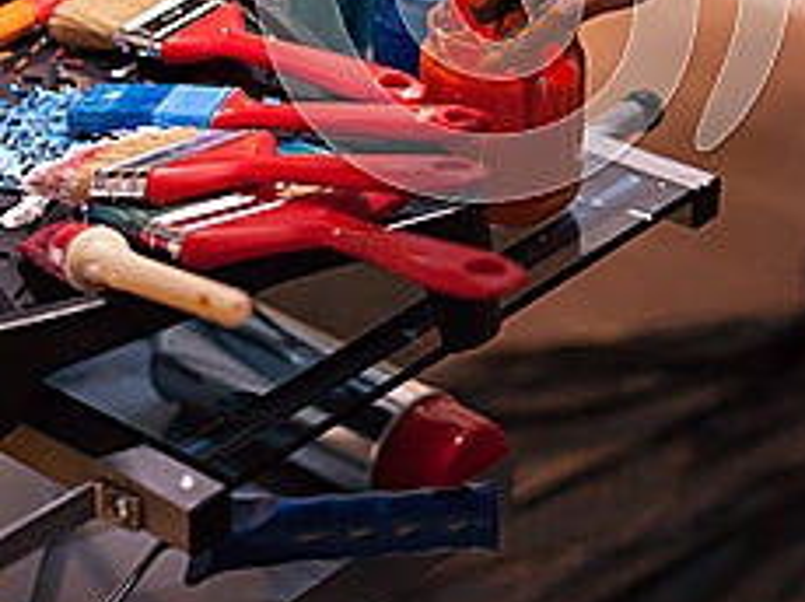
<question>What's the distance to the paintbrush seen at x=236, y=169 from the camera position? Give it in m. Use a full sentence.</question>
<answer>The depth of the paintbrush seen at x=236, y=169 is 1.35 m.</answer>
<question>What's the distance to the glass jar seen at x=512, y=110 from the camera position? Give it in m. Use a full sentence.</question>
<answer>Measured from the camera, the glass jar seen at x=512, y=110 is 1.41 m away.</answer>
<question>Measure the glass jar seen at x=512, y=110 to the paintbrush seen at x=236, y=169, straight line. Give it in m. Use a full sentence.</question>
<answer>Taking depth into account, the glass jar seen at x=512, y=110 and the paintbrush seen at x=236, y=169 are 0.13 m apart.</answer>
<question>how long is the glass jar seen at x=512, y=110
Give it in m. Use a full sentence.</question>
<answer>The overall length of the glass jar seen at x=512, y=110 works out to 0.10 m.</answer>
